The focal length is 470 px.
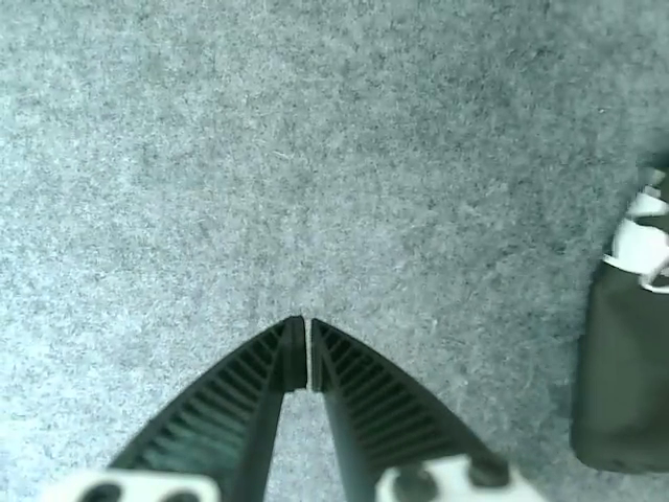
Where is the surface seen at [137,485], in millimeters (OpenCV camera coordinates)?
(-29, 35, 70)

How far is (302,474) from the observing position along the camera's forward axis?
25.6 cm

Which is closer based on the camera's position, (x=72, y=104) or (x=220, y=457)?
(x=220, y=457)

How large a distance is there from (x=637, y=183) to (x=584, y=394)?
0.342ft

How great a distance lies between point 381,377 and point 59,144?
19.5 centimetres

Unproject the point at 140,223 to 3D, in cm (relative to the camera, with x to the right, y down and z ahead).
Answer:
(-9.2, -1.4, 22.6)

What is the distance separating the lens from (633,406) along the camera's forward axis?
8.94 inches

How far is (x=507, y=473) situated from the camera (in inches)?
2.91

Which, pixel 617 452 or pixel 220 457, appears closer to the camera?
pixel 220 457

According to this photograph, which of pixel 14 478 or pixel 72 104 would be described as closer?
pixel 72 104

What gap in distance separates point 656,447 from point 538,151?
15.5cm

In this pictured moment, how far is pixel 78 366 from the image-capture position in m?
0.244

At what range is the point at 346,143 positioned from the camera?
0.217 meters

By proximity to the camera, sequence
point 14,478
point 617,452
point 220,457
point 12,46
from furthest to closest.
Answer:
1. point 14,478
2. point 617,452
3. point 12,46
4. point 220,457

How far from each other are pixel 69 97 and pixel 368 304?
0.168 m

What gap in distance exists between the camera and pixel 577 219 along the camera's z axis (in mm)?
224

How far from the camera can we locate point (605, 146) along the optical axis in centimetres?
21.7

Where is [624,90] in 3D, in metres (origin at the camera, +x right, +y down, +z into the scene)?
(0.130, -0.072, 0.211)

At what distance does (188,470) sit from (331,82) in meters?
0.176

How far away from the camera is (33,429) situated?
0.253 metres

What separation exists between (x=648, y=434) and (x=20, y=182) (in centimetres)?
32.3

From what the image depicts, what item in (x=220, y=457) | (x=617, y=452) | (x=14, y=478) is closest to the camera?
(x=220, y=457)

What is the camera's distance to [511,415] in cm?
24.9
